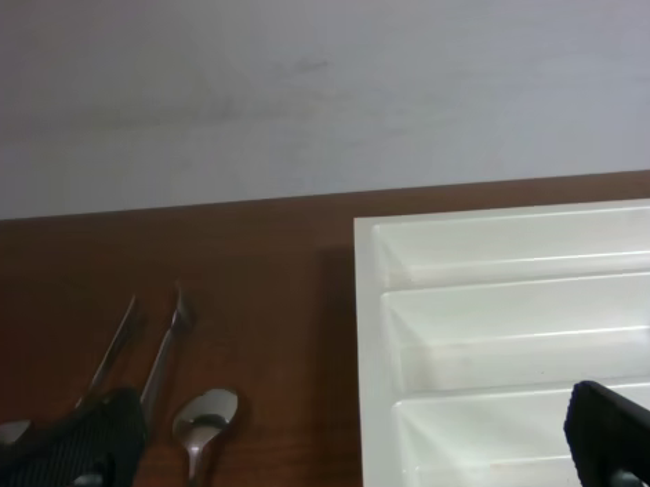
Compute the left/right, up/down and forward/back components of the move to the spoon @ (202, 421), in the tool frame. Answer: left: 10.6 cm, down: 16.4 cm, forward: 14.7 cm
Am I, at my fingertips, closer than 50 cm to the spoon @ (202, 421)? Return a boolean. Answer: true
